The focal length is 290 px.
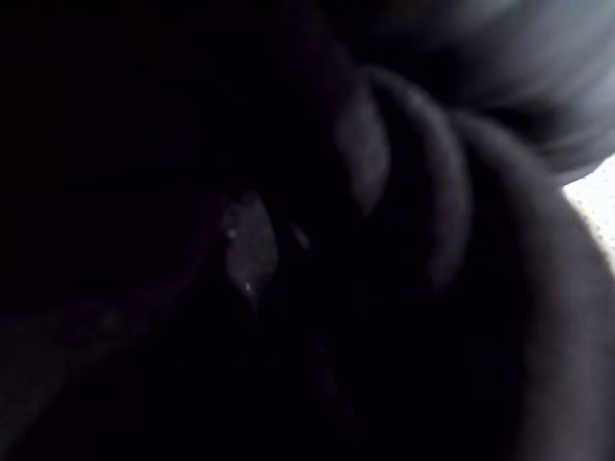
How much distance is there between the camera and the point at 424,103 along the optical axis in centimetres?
6.3

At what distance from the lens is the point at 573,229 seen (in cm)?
5.3

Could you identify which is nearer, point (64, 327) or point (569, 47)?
point (64, 327)

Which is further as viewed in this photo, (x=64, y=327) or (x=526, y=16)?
(x=526, y=16)

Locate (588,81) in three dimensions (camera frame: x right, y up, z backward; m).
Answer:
(0.076, 0.044, -0.080)

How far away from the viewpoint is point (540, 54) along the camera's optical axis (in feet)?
0.246

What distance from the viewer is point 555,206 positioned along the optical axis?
0.055 metres

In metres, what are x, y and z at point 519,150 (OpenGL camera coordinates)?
(0.042, 0.018, -0.060)

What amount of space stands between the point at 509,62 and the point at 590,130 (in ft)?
0.127

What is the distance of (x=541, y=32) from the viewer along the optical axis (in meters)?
0.072

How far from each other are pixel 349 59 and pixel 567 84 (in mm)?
66

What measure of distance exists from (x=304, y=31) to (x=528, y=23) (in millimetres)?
57

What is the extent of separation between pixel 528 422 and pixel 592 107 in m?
0.093

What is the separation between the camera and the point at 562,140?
0.294 ft

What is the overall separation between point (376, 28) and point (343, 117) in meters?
0.029

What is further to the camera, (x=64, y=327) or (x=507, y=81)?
(x=507, y=81)

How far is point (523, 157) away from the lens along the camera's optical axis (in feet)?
0.193

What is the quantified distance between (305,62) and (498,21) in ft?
0.166

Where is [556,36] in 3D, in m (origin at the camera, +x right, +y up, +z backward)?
(0.061, 0.052, -0.073)

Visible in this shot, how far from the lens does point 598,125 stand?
0.289 feet

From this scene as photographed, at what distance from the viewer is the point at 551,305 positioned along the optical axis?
0.155 ft
